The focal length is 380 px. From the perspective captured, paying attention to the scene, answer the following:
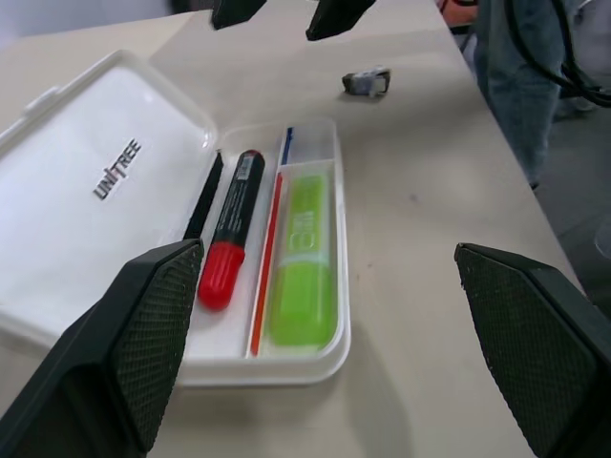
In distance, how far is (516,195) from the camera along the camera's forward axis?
21.1 cm

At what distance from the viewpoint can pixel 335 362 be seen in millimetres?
149

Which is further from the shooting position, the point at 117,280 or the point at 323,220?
the point at 323,220

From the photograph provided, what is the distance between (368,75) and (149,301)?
0.280 metres

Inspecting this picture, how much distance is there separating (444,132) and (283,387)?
20.5 centimetres

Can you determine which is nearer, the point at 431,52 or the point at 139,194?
the point at 139,194

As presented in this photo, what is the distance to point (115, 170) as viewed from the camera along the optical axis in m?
0.193

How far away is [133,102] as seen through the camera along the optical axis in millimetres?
230

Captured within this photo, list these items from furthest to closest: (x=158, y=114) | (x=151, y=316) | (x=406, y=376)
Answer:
1. (x=158, y=114)
2. (x=406, y=376)
3. (x=151, y=316)

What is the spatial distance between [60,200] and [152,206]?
0.149 feet

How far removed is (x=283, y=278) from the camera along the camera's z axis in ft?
0.577

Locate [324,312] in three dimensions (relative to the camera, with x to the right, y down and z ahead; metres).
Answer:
(0.008, 0.035, 0.160)

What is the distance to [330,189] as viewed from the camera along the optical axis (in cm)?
22.3

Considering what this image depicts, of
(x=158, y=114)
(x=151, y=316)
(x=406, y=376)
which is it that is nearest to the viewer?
(x=151, y=316)

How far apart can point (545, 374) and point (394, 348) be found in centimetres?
9.1

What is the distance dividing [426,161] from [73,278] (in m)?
0.205

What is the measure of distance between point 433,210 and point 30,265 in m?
0.190

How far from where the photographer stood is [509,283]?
0.255ft

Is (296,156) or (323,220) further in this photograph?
(296,156)

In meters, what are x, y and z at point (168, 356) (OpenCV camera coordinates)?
(-0.028, 0.026, 0.076)

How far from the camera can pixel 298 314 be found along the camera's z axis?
15.9cm

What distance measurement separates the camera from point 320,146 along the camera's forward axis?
26.5 cm

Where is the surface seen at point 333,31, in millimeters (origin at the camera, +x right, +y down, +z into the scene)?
(17, -124, 232)
